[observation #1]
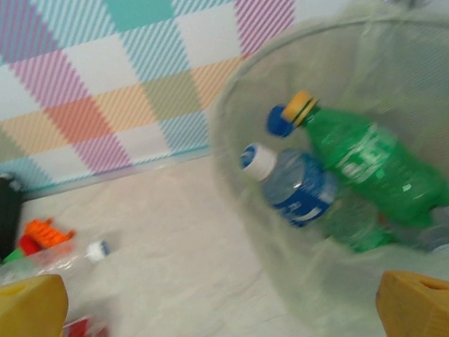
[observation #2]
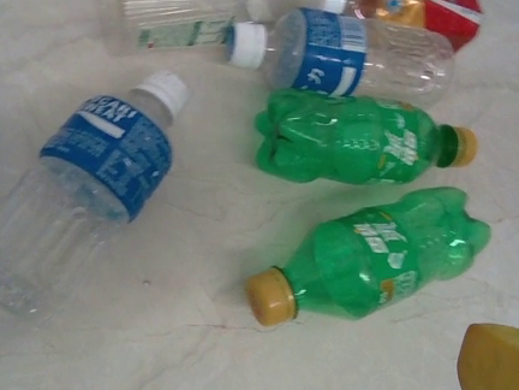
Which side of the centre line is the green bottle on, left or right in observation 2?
Right
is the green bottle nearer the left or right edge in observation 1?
Right
